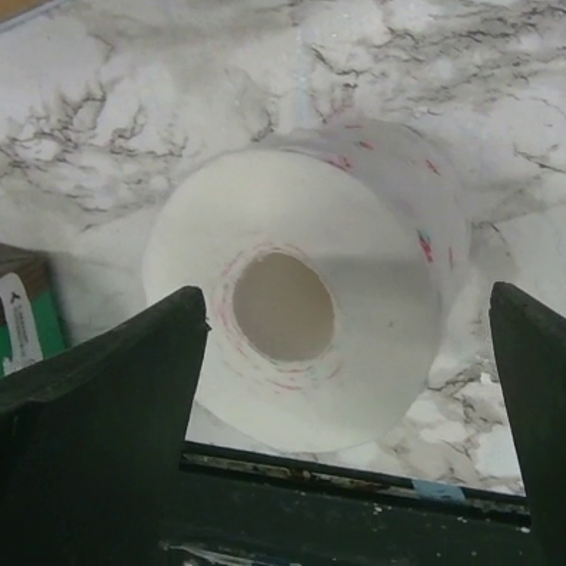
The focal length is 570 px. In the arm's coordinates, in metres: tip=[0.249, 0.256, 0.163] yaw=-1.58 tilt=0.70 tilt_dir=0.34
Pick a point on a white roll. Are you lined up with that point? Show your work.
White roll: pixel (322, 242)
Going straight down, the gripper lands at: (377, 264)
Error right in the image ≈ -0.017 m
Error up in the image ≈ 0.006 m
Image right, in the arm's axes = (cos(yaw), sin(yaw)) = (cos(-1.58), sin(-1.58)) = (-0.009, -1.000)
Image up, in the arm's axes = (-sin(yaw), cos(yaw)) = (1.000, -0.009)
Move = error right * image right + error up * image up = -0.017 * (-0.009, -1.000) + 0.006 * (1.000, -0.009) = (0.006, 0.017) m
New position = tip + move = (0.249, 0.256) + (0.006, 0.017) = (0.255, 0.273) m
Distance to move = sqrt(0.006^2 + 0.017^2) = 0.018 m
Lined up (within 0.02 m)? 0.018 < 0.02, so yes
